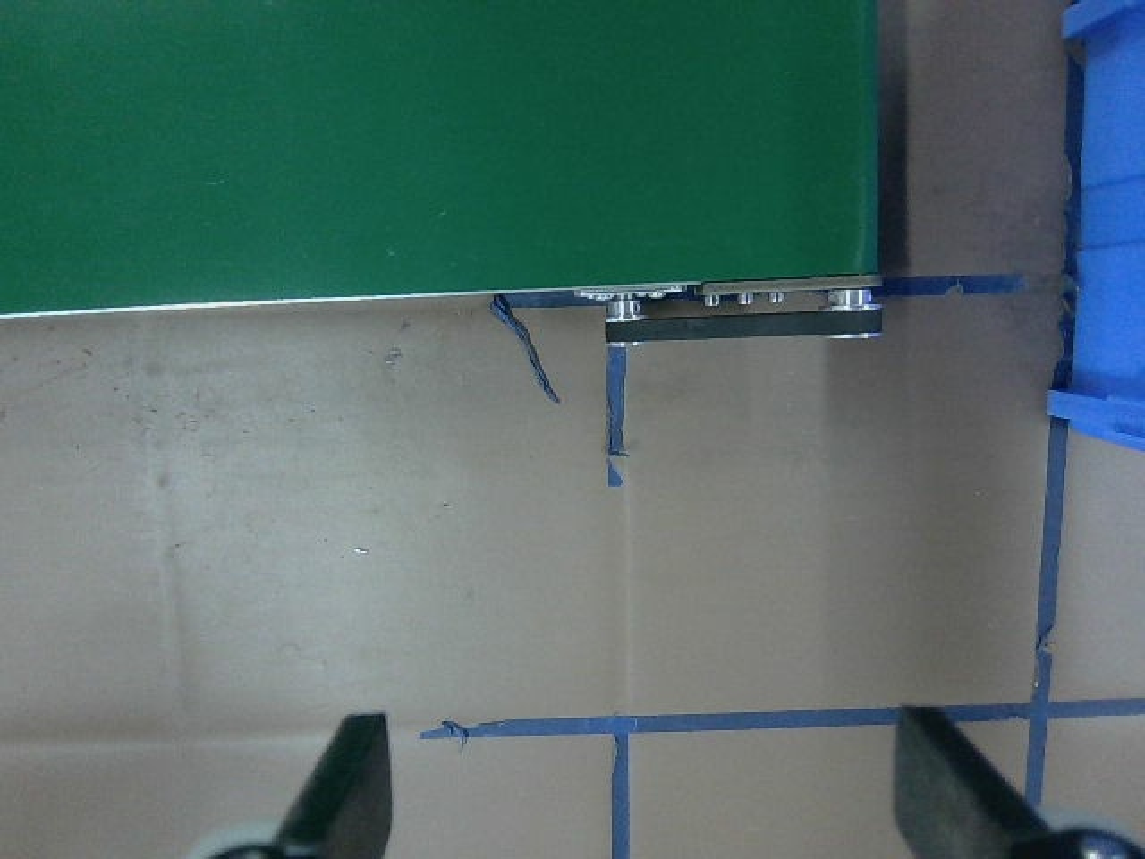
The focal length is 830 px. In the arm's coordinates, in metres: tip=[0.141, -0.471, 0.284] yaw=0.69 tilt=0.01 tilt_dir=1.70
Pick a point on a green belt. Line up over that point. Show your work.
Green belt: pixel (430, 144)
Spot straight below the gripper: (598, 491)
Error right in the image ≈ -0.071 m
Error up in the image ≈ 0.164 m
Image right, in the arm's axes = (cos(yaw), sin(yaw)) = (cos(0.69), sin(0.69)) = (0.771, 0.637)
Image up, in the arm's axes = (-sin(yaw), cos(yaw)) = (-0.637, 0.771)
Move = error right × image right + error up × image up = -0.071 × (0.771, 0.637) + 0.164 × (-0.637, 0.771) = (-0.159, 0.081) m
New position = tip + move = (0.141, -0.471) + (-0.159, 0.081) = (-0.018, -0.390) m
Distance to move = √((-0.159)² + 0.081²) = 0.178 m
Lined up before the move (within 0.02 m)? 0.178 ≥ 0.02, so no
